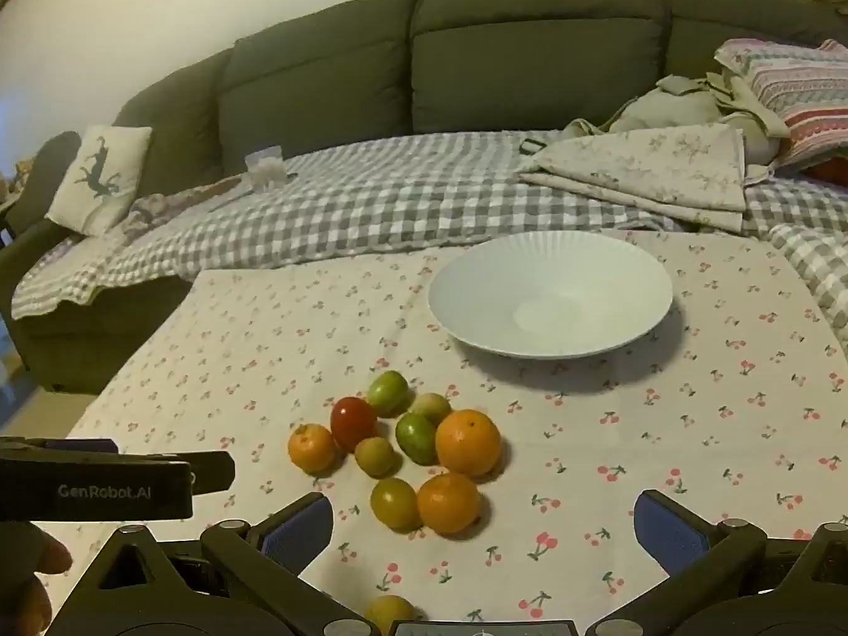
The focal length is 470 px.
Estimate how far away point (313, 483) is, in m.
0.31
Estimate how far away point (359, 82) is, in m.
0.92
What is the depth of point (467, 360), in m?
0.39
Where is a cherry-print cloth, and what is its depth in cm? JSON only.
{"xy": [737, 413], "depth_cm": 29.7}
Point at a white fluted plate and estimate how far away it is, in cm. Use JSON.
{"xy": [533, 294], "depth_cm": 44.1}
